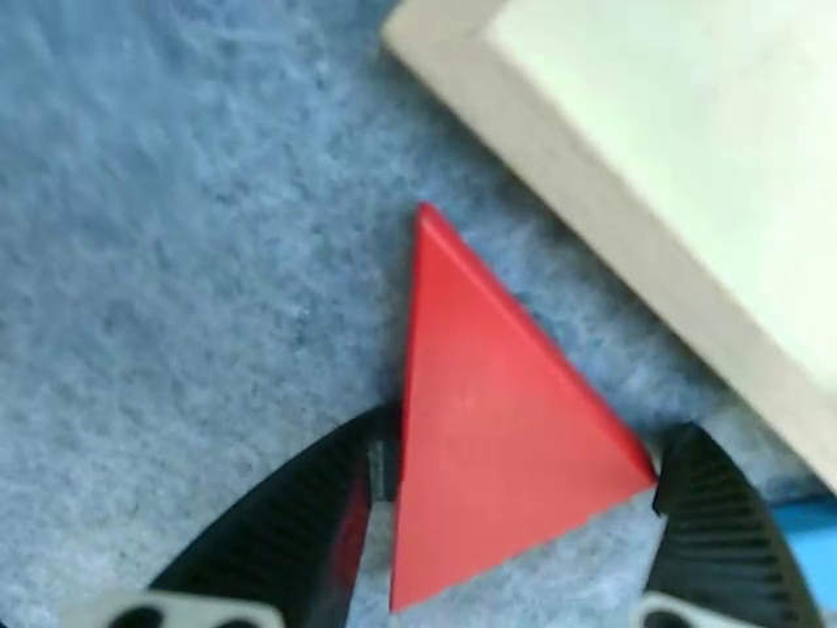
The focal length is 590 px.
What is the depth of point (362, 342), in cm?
10.4
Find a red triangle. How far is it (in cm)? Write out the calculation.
Position in the image: (515, 452)
Edge pixels: (405, 407), (619, 422)
Size in pixels = √((619 - 405)² + (422 - 407)²) = 215 px
Real size ≈ 3.8 cm
Distance from the camera = focal length × real size / size in pixels = 590 × 3.8 / 215 = 10.4 cm
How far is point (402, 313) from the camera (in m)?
0.101
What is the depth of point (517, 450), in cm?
10.5
